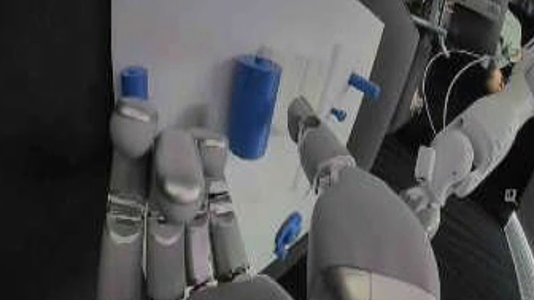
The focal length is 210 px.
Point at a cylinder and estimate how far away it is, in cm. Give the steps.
Location: (256, 107)
Endpoints: (230, 104), (274, 109)
Span in the image = sqrt((274 - 230)^2 + (109 - 104)^2) = 44 px
Actual span ≈ 3.2 cm
Distance from the camera = focal length * actual span / span in the image = 210 * 3.2 / 44 = 15.3 cm
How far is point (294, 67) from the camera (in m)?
0.198
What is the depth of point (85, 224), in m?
0.126
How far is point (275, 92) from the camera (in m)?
0.147
